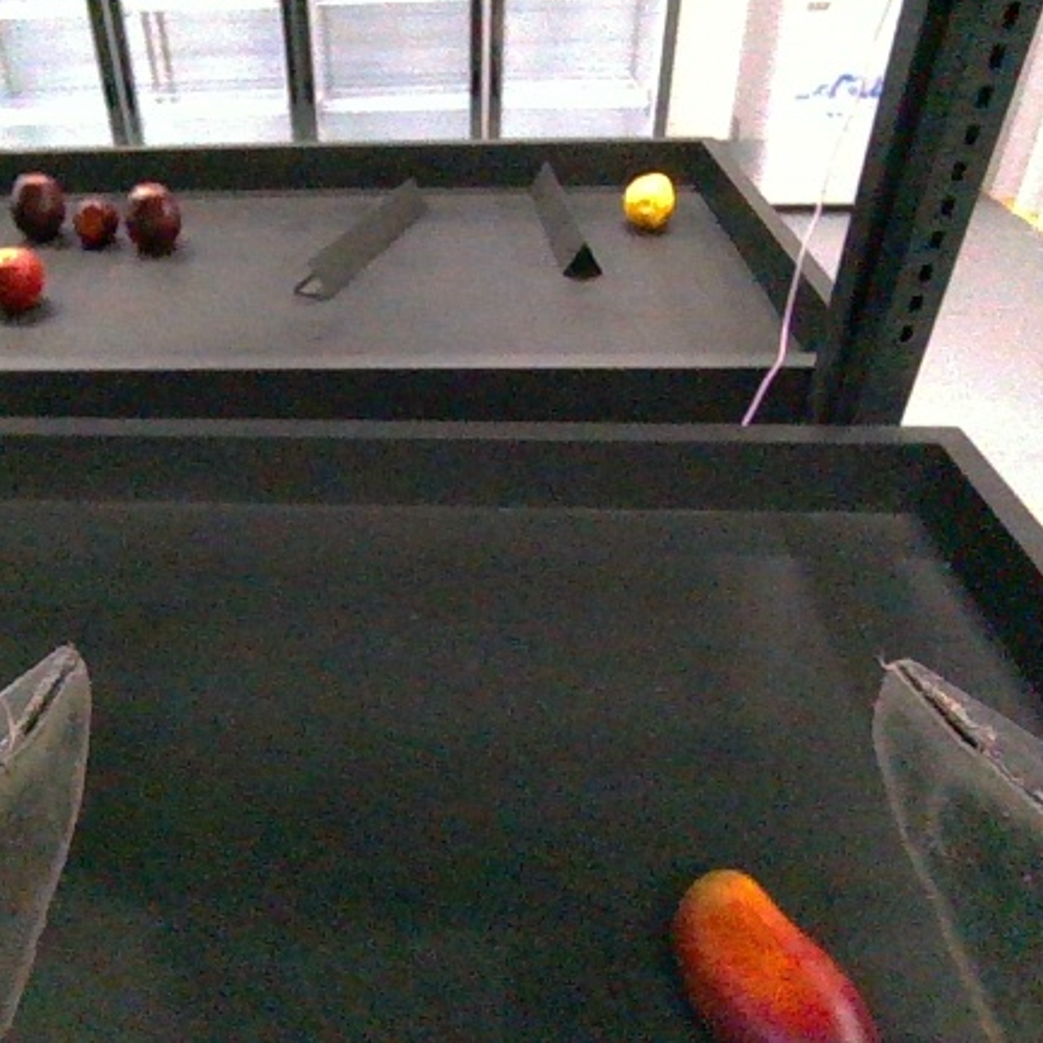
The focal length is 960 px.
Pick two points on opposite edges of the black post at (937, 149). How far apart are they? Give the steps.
Physical size ≈ 8.2 cm
Endpoints: (875, 128), (987, 167)
Apparent size = √((987 − 875)² + (167 − 128)²) = 119 px
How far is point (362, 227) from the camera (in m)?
1.296
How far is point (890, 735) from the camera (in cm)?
9.6
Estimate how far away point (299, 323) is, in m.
1.110
